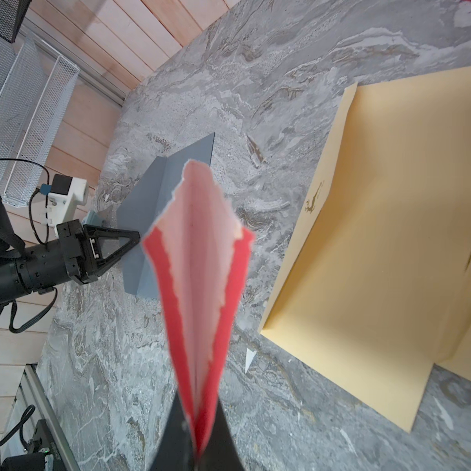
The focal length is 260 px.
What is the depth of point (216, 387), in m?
0.071
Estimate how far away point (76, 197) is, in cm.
37.8
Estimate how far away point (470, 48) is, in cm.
18.3
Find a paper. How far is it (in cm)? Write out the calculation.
Position in the image: (371, 273)
Opposite edges: (334, 381), (439, 72)
Size in pixels = √((439 − 334)² + (381 − 72)²) = 326 px
True size ≈ 22.2 cm
Depth = focal length × true size / size in pixels = 260 × 22.2 / 326 = 17.7 cm
